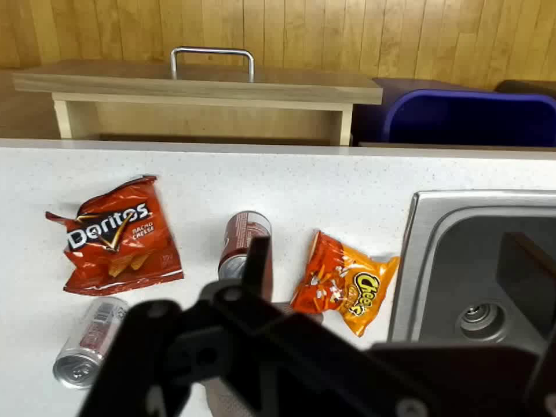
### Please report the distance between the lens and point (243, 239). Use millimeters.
455

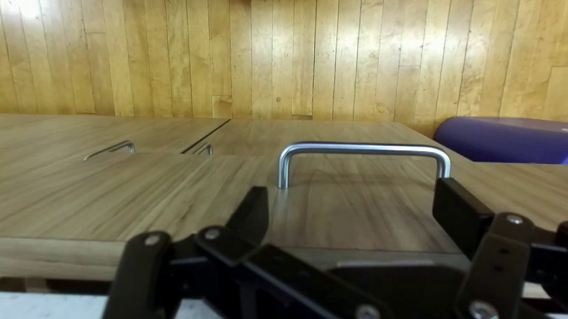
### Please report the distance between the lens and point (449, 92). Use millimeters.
899

